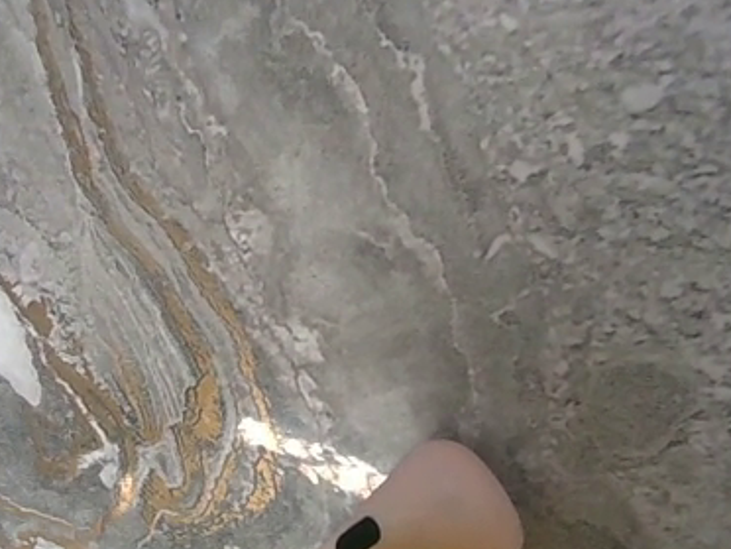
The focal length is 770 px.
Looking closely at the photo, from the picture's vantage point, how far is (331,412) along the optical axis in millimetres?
98

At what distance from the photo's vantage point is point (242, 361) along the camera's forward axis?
102 mm

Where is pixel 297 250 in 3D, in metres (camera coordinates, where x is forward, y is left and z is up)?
(0.095, 0.008, 0.003)

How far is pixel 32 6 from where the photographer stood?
106 mm

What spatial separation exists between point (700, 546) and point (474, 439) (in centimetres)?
2.7

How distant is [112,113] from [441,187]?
47 millimetres

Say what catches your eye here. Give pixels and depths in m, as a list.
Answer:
- pale pink earbud (435, 512): 0.085 m
- table (694, 142): 0.074 m

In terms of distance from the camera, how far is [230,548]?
0.358 feet

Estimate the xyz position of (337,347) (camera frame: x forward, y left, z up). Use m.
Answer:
(0.096, 0.004, -0.009)

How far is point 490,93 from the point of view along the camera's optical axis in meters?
0.082

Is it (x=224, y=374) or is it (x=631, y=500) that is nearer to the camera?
(x=631, y=500)

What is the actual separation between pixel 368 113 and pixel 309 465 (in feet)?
0.150

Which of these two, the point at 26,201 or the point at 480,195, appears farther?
the point at 26,201

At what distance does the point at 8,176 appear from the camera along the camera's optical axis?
0.374 ft

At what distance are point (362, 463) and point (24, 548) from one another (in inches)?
2.75

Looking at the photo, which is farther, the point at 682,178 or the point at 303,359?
the point at 303,359

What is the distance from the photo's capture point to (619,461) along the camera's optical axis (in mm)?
83

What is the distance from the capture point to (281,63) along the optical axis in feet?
0.301
